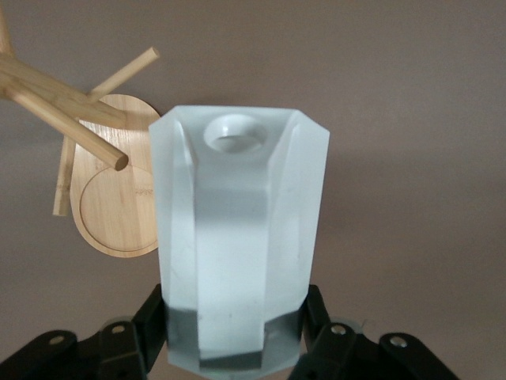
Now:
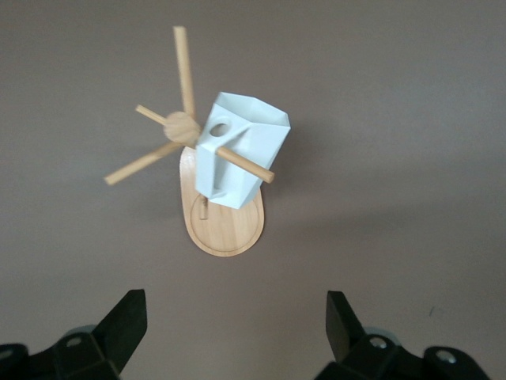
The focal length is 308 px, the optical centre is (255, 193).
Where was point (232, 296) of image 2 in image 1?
[133, 306]
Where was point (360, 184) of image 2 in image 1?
hidden
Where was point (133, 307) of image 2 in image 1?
on the gripper
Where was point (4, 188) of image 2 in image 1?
out of view
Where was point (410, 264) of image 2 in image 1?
[346, 274]
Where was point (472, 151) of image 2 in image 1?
[422, 151]
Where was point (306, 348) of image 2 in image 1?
hidden
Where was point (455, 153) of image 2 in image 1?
[405, 151]
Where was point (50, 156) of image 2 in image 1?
out of view
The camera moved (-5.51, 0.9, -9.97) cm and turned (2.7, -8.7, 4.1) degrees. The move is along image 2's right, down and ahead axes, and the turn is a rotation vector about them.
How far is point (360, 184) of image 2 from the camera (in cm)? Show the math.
Same point in image 1: hidden, so can't triangulate
Estimated depth ≈ 54.9 cm
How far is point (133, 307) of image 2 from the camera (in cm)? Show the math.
Same point in image 1: it moves with the camera, so can't triangulate
Estimated depth ≈ 13.6 cm
